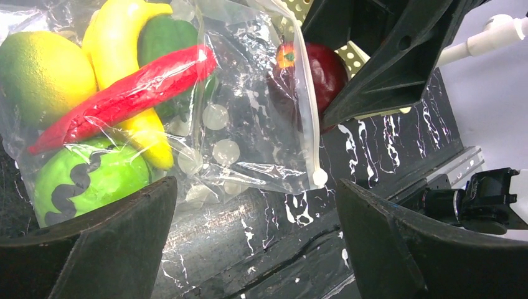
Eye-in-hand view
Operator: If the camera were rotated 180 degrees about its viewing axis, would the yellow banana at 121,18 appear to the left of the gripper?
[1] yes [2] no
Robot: 2
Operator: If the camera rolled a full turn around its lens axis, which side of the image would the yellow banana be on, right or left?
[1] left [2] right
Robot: 1
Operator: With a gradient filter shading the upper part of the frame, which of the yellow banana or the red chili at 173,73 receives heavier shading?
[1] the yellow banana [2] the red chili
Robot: 1
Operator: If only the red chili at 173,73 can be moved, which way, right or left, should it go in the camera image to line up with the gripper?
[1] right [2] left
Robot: 1
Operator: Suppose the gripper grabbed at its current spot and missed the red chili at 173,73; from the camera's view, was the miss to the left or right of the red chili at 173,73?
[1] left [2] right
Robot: 2
